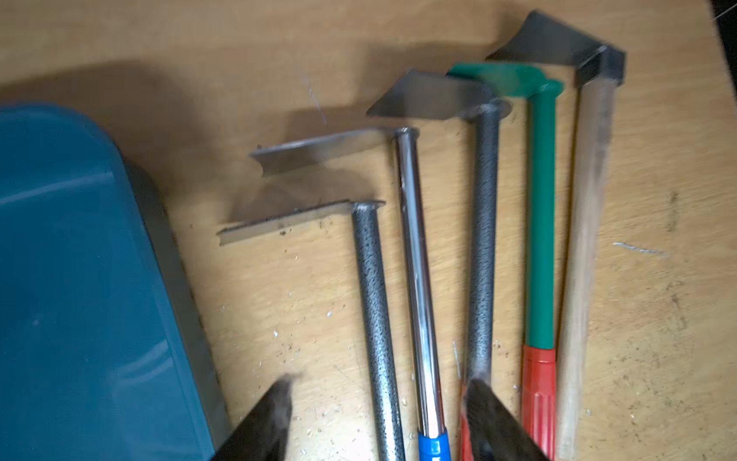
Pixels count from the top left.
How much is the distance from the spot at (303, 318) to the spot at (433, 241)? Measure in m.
0.131 meters

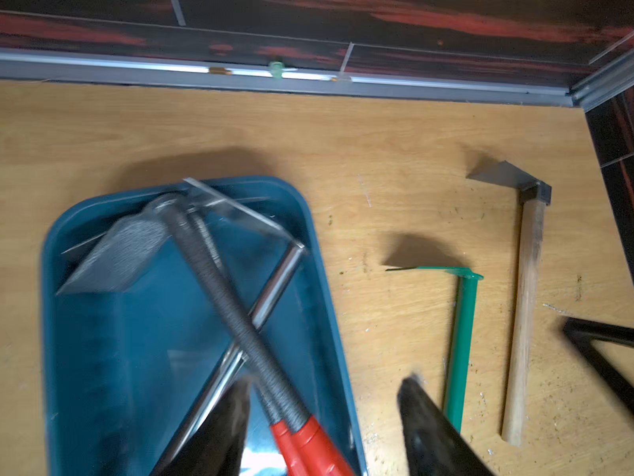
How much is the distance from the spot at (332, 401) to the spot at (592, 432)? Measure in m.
0.417 meters

